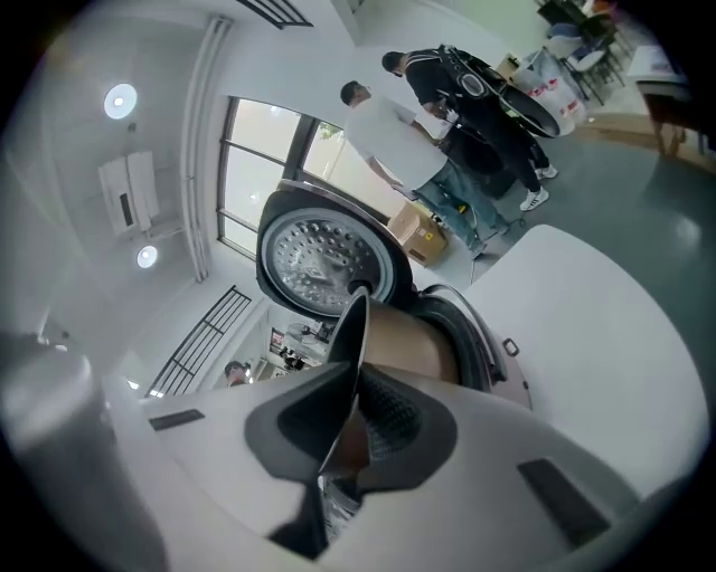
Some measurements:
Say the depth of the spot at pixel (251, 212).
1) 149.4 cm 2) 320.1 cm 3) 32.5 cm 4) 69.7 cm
2
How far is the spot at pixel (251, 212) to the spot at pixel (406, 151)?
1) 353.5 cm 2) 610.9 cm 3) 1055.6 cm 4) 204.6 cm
1
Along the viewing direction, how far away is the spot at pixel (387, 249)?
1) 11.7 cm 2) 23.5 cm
2
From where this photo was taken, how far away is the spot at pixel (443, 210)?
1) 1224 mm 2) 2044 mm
1
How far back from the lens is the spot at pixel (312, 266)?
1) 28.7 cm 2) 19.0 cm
1
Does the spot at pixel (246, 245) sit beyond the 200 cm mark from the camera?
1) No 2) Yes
2
